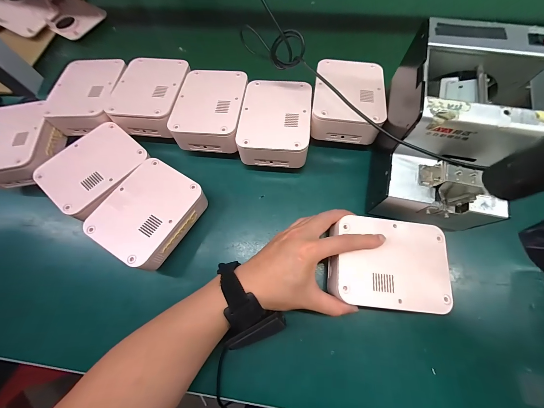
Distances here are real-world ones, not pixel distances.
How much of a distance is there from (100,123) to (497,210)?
519mm

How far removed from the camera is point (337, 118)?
0.320 m

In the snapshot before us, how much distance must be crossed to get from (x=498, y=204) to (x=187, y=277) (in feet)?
1.266

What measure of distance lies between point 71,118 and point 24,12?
330mm

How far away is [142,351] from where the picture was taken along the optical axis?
24.7 centimetres

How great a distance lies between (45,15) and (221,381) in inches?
28.91

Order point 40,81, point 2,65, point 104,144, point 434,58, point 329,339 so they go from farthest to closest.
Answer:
point 40,81 > point 2,65 > point 104,144 > point 329,339 > point 434,58

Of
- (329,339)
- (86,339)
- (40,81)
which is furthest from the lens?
(86,339)

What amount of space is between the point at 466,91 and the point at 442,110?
0.210 feet

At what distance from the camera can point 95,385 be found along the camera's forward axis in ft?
0.787

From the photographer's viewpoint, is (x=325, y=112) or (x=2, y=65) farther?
(x=2, y=65)

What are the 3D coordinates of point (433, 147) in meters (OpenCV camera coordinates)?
(0.186, -0.066, 0.277)

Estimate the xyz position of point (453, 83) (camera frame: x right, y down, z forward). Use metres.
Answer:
(0.188, -0.125, 0.249)

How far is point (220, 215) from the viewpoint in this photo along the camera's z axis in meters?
0.351

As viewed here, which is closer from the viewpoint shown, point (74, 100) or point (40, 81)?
point (74, 100)

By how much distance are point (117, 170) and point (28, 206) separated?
190 millimetres

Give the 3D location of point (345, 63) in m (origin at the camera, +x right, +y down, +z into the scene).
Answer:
(0.114, -0.218, 0.373)

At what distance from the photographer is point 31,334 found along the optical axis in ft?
1.924

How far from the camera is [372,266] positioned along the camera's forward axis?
0.875 ft

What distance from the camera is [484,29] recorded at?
237mm

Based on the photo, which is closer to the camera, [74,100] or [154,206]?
[154,206]

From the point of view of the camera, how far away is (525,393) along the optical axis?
26.5cm

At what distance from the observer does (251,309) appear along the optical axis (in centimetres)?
24.9
